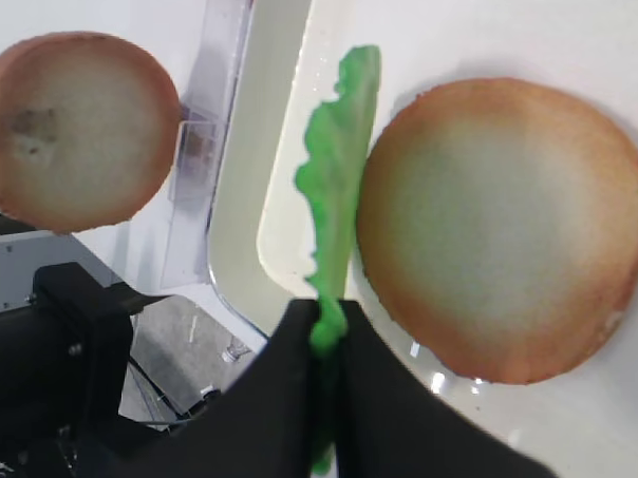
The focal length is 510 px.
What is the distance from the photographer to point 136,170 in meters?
0.255

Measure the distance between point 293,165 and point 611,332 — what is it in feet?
0.469

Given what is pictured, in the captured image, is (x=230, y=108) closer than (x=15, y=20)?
Yes

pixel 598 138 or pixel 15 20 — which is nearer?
pixel 598 138

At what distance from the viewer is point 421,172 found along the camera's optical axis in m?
0.178

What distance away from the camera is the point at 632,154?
142 millimetres

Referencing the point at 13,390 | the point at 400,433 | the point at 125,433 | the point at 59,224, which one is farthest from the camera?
the point at 125,433

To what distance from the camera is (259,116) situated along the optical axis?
225 mm

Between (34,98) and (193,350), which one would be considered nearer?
(34,98)

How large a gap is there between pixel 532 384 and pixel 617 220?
6.7 centimetres

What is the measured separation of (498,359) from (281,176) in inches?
4.92

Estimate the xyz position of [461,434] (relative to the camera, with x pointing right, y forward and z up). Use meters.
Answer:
(0.018, 0.067, -0.025)

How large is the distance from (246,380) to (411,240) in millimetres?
112

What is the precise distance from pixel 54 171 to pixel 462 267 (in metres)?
0.175

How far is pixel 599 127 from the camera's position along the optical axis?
0.477 ft

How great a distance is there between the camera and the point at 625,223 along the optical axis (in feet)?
0.464

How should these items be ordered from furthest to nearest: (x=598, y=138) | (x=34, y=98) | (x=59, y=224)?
1. (x=59, y=224)
2. (x=34, y=98)
3. (x=598, y=138)

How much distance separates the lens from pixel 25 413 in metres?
0.349

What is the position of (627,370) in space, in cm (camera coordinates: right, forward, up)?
(9.5, 16.1, -4.1)

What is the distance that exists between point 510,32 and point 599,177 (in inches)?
2.31

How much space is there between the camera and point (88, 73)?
0.723 ft

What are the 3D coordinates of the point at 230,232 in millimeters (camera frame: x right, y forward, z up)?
(-41, 243, 3)

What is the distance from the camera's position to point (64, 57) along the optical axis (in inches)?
8.33
